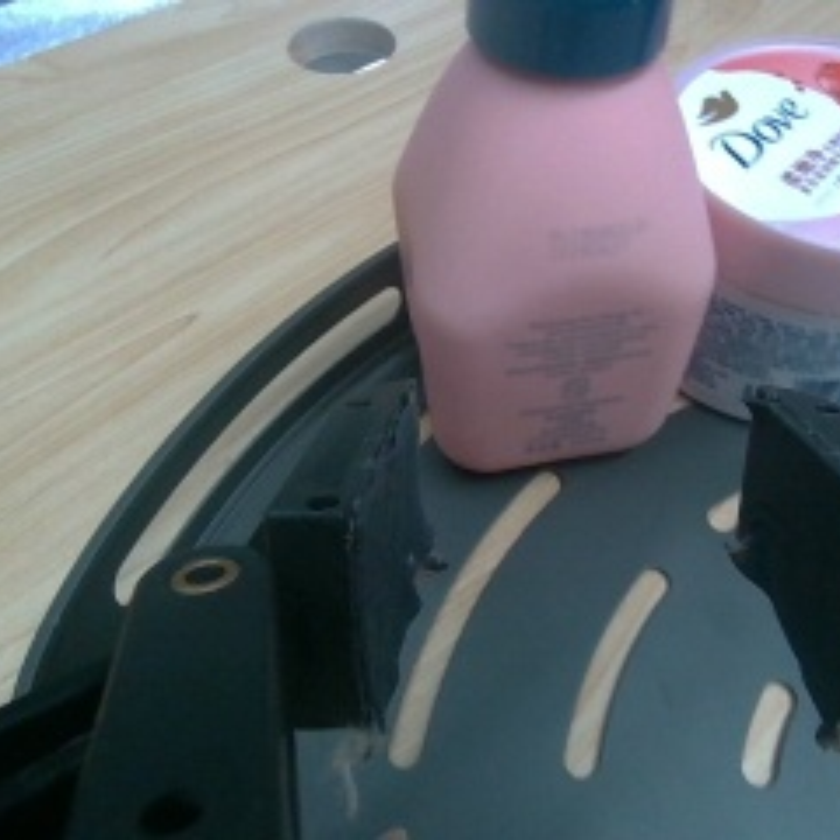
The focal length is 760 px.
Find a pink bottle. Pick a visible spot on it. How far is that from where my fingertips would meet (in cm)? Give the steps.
Where the fingertips would meet: at (579, 471), depth ~ 11.4 cm
Pink bottle: at (558, 253), depth ~ 15.2 cm
Forward = object depth - fingertip depth = 15.2 - 11.4 = 3.8 cm
Right of the fingertips ~ -0.1 cm
Down from the fingertips ~ -4.1 cm
Straight-line distance = sqrt(forward**2 + right**2 + down**2) = sqrt(3.8**2 + (-0.1)**2 + (-4.1)**2) = 5.6 cm
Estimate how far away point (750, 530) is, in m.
0.110
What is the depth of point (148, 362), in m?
0.240
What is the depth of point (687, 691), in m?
0.185
